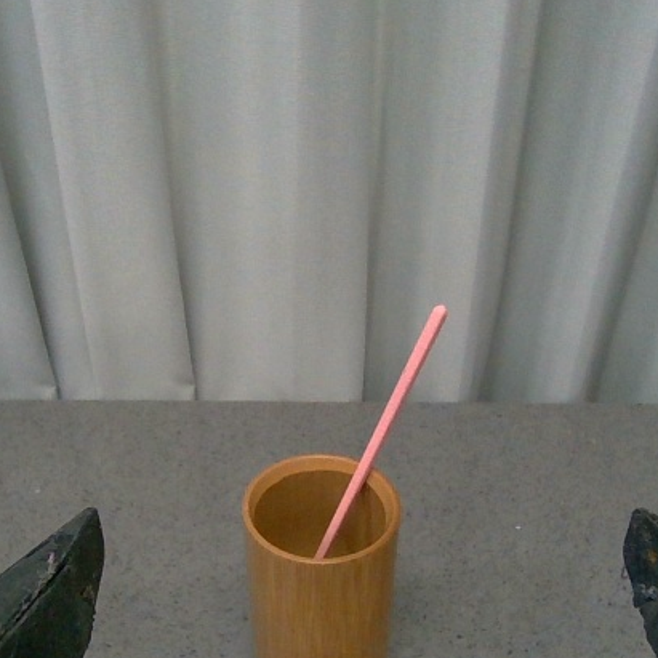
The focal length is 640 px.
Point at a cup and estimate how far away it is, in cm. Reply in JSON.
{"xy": [320, 610], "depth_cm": 30.8}
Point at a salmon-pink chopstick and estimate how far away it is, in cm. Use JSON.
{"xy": [434, 322], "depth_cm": 32.0}
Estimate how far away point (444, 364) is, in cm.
63.0
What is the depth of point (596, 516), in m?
0.50
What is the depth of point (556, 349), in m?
0.63
